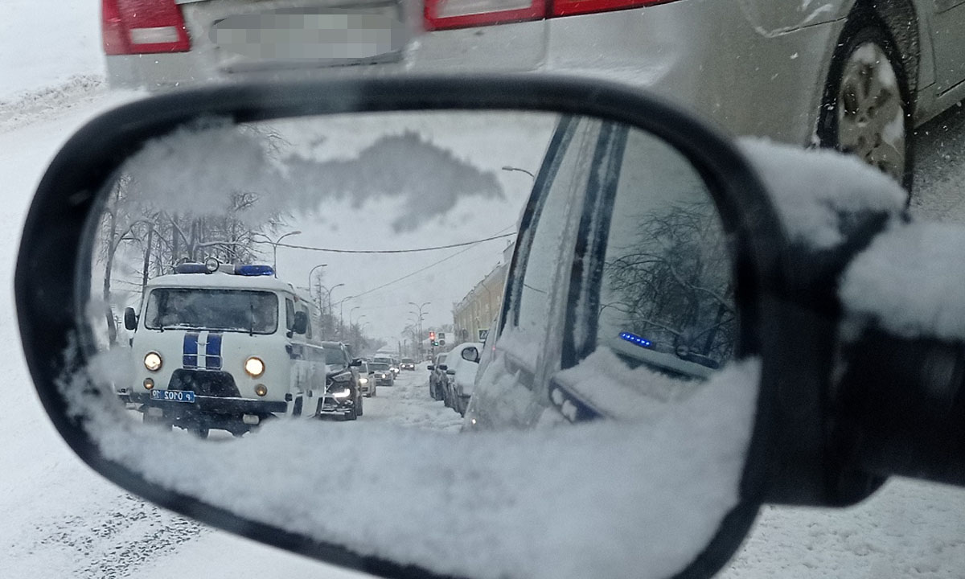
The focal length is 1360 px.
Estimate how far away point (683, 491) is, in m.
1.677
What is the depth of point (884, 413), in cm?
162.9
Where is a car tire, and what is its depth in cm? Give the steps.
Location: (868, 100)
Edges: (855, 14), (909, 199)
Span in pixels = √((909 - 855)² + (199 - 14)²) = 193 px
Real span ≈ 58.0 cm
Depth = focal length × real span / span in pixels = 1360 × 58.0 / 193 = 408.7 cm
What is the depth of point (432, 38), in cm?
365.1
